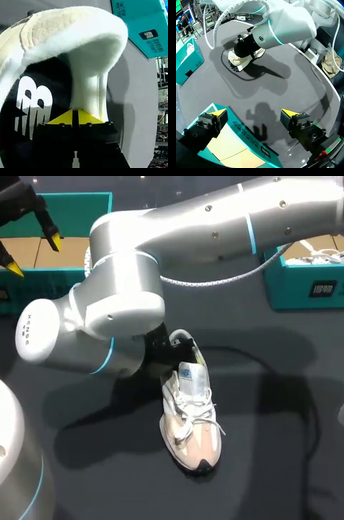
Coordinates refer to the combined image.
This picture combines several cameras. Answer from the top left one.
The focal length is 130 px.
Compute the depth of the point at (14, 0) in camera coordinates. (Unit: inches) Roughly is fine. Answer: 5 inches, roughly.
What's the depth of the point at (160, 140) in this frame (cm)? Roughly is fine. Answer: It's roughly 188 centimetres from the lens.
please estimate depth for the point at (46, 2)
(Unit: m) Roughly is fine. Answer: The depth is 0.16 metres.
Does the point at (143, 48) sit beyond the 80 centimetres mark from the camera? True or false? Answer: False
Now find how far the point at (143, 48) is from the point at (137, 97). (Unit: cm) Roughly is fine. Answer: It's about 19 centimetres.
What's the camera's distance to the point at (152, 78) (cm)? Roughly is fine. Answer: Depth: 66 centimetres.
